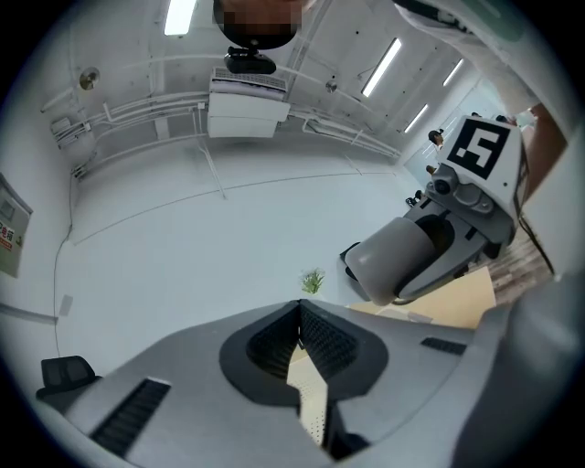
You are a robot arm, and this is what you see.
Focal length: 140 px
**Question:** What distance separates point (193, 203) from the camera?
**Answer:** 95.4 centimetres

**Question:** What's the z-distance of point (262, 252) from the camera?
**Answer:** 98.9 centimetres

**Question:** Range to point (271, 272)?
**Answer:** 94.0 centimetres

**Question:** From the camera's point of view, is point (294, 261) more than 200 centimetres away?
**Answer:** no

